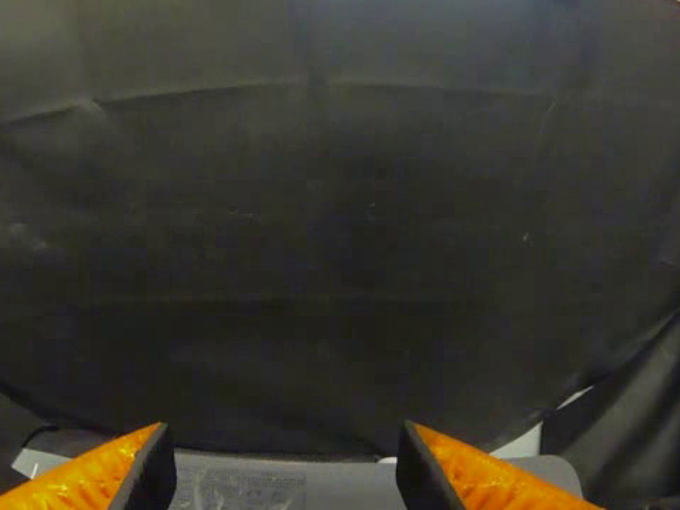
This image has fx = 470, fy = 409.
**Range to the surface at (205, 493)? Roughly is fine.**
Roughly 11 inches.

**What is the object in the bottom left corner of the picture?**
It is an orange gripper finger with a dark tip.

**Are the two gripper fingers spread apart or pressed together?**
Spread apart.

**The black cloth wall at (254, 221) — depth? Roughly is fine.**
Roughly 25 inches.

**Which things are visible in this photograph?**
The photograph shows a large sheet of dark fabric, two orange gripper fingers with dark edges, and a grey surface at the bottom.

